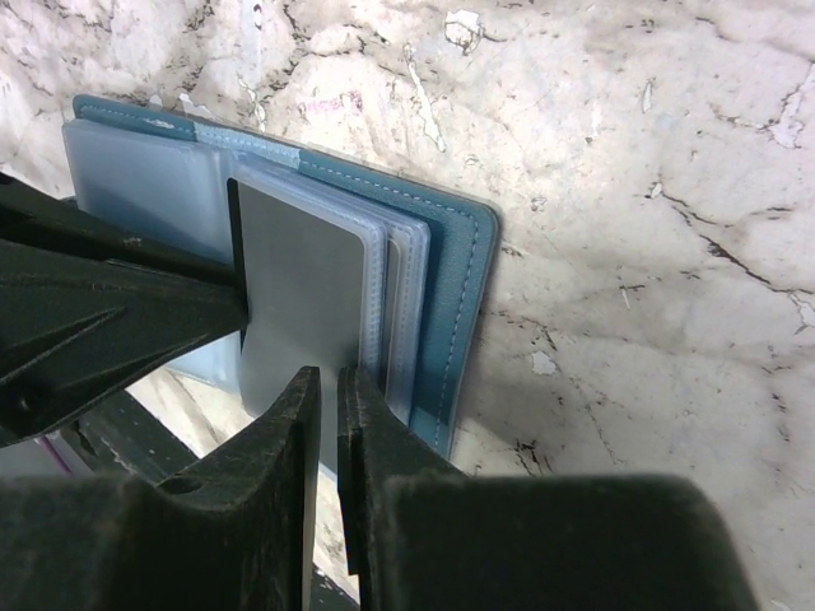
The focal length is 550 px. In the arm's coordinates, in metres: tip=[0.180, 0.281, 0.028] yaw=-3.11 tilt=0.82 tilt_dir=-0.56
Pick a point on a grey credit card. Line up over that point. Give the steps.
Grey credit card: at (303, 255)
Where the gripper would land: (375, 350)
Gap right in the image ≈ -0.014 m
Gap up in the image ≈ 0.030 m
Image right, in the arm's axes = (cos(yaw), sin(yaw)) = (cos(-3.11), sin(-3.11)) = (-1.000, -0.032)
Image up, in the arm's axes = (-sin(yaw), cos(yaw)) = (0.032, -1.000)
Move = gap right * image right + gap up * image up = -0.014 * (-1.000, -0.032) + 0.030 * (0.032, -1.000) = (0.015, -0.030) m
Goal = tip + move = (0.180, 0.281) + (0.015, -0.030) = (0.195, 0.251) m
Distance to move = sqrt(0.015^2 + (-0.030)^2) = 0.034 m
Lined up before the move (within 0.02 m)? 0.034 >= 0.02, so no
